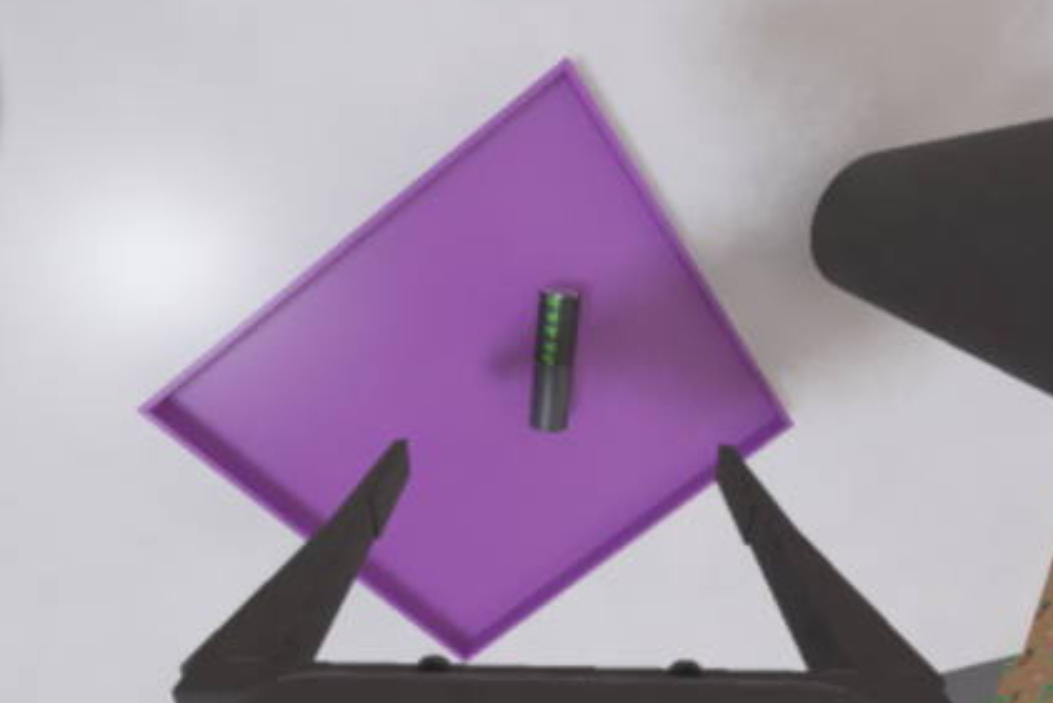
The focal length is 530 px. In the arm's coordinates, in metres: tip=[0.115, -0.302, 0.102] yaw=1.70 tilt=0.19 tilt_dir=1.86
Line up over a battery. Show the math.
Battery: pixel (554, 359)
Spot straight below the gripper: (539, 393)
Offset right in the image ~ 0.005 m
Offset up in the image ~ 0.013 m
Image right, in the arm's axes = (cos(yaw), sin(yaw)) = (cos(1.70), sin(1.70)) = (-0.129, 0.992)
Image up, in the arm's axes = (-sin(yaw), cos(yaw)) = (-0.992, -0.129)
Move = offset right * image right + offset up * image up = 0.005 * (-0.129, 0.992) + 0.013 * (-0.992, -0.129) = (-0.014, 0.003) m
Goal = tip + move = (0.115, -0.302) + (-0.014, 0.003) = (0.101, -0.299) m
Distance to move = sqrt((-0.014)**2 + 0.003**2) = 0.014 m
Lined up before moving (within 0.02 m)? 0.014 < 0.02, so yes
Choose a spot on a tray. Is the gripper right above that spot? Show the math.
Tray: pixel (463, 374)
Spot straight below the gripper: (539, 393)
Offset right in the image ~ -0.026 m
Offset up in the image ~ 0.004 m
Image right, in the arm's axes = (cos(yaw), sin(yaw)) = (cos(1.70), sin(1.70)) = (-0.129, 0.992)
Image up, in the arm's axes = (-sin(yaw), cos(yaw)) = (-0.992, -0.129)
Move = offset right * image right + offset up * image up = -0.026 * (-0.129, 0.992) + 0.004 * (-0.992, -0.129) = (-0.001, -0.026) m
Goal = tip + move = (0.115, -0.302) + (-0.001, -0.026) = (0.114, -0.328) m
Distance to move = sqrt((-0.001)**2 + (-0.026)**2) = 0.026 m
Lined up (within 0.02 m)? 0.026 >= 0.02, so no
